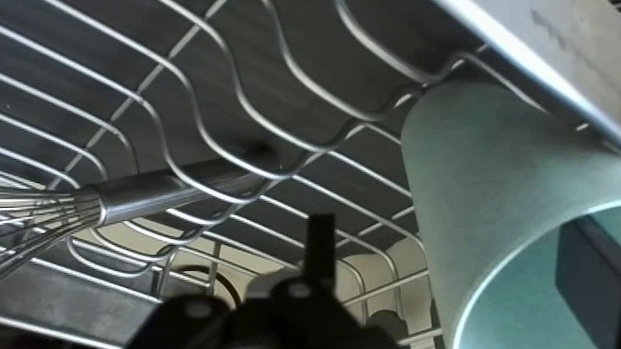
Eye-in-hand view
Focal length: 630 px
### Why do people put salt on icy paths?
Salt lowers the freezing point of water, which helps the ice melt.

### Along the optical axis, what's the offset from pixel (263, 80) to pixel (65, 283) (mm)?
105 mm

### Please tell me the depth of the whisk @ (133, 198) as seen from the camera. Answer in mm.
275 mm

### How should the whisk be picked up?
Grip it by the handle and lift slowly so its loops don't snag on the rack.

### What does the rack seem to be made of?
Metal wire

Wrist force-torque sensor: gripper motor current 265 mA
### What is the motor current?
265 mA

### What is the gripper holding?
Nothing

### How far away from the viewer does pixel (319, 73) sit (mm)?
281 mm

